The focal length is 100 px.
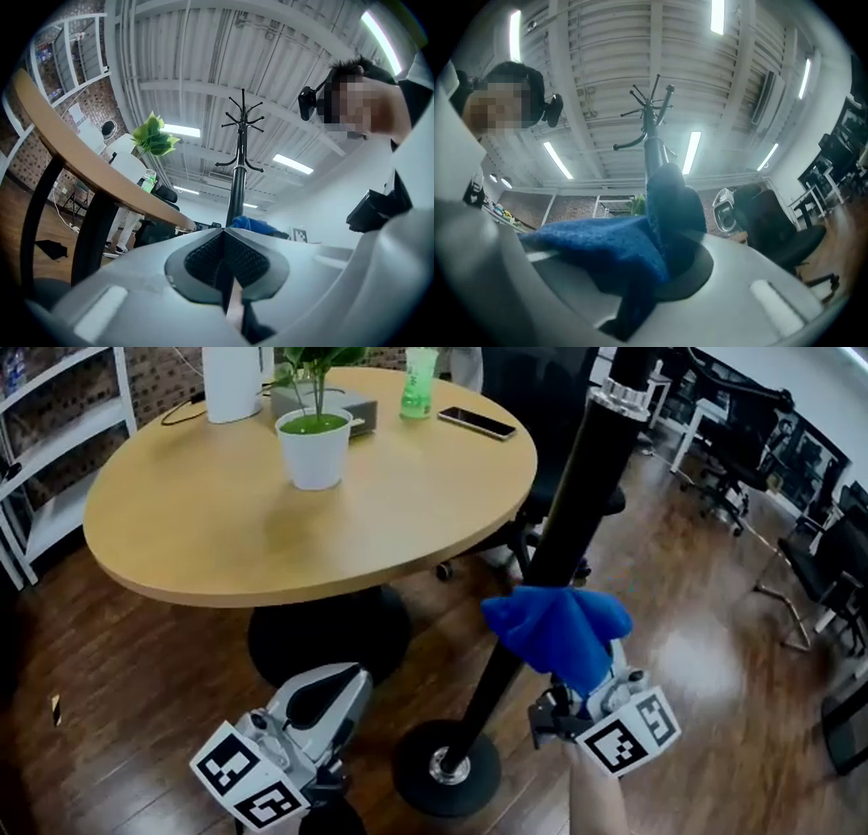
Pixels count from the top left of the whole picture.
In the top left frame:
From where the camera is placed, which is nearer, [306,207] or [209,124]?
[209,124]

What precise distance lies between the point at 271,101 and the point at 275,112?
26.3 centimetres

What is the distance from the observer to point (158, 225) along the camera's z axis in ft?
3.439

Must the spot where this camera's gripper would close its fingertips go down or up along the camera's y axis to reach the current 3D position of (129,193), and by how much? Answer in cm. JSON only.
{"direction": "up", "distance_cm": 3.4}

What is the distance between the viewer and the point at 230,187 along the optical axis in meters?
4.038

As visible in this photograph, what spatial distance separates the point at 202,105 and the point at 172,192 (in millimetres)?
1925

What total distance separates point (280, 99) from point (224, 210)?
4.980m

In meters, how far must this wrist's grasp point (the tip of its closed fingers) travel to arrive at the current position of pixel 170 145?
0.365

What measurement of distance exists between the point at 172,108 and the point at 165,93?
1.335 feet

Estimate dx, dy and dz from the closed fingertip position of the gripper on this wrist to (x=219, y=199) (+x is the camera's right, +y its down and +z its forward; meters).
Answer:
(-0.122, 1.146, 5.307)

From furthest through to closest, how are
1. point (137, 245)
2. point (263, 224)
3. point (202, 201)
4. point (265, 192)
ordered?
1. point (202, 201)
2. point (265, 192)
3. point (137, 245)
4. point (263, 224)

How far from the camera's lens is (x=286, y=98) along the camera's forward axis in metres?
1.508

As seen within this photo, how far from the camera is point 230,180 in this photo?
366.6 centimetres

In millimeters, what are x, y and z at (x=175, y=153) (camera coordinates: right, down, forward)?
(-1613, -859, 3340)

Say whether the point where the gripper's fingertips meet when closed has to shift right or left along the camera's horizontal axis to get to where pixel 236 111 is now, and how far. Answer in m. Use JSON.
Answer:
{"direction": "right", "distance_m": 0.328}

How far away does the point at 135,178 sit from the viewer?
25.6 centimetres

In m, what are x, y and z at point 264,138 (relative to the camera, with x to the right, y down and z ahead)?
(1.079, -0.985, 2.391)

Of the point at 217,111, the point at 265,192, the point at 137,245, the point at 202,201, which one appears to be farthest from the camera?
the point at 202,201

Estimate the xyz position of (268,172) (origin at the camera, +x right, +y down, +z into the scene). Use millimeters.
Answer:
(1482, -154, 3034)

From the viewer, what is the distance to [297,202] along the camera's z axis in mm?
3200

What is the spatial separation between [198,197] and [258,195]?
304.6 centimetres

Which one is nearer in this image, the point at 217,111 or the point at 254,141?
the point at 217,111

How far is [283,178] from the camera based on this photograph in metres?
3.056

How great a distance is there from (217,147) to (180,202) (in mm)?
3672

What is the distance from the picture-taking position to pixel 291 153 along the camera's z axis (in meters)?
2.538

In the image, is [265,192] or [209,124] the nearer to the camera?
[209,124]

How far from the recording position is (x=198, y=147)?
2977 millimetres
